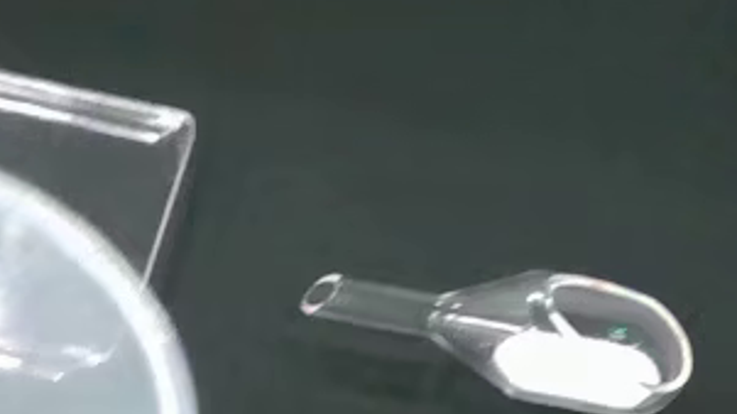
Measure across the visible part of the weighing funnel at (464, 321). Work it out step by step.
Physical size ≈ 11.0 cm
Edge pixels: (307, 291), (692, 365)
Size in pixels = √((692 − 307)² + (365 − 291)²) = 392 px
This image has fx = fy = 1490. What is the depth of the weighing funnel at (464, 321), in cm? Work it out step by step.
Depth = focal length × physical size / size in pixels = 1490 × 11.0 / 392 = 41.8 cm
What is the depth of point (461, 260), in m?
0.438
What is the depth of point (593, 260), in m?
0.450
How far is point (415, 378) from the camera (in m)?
0.410
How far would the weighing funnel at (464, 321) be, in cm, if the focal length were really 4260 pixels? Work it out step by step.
Depth = focal length × physical size / size in pixels = 4260 × 11.0 / 392 = 119.5 cm
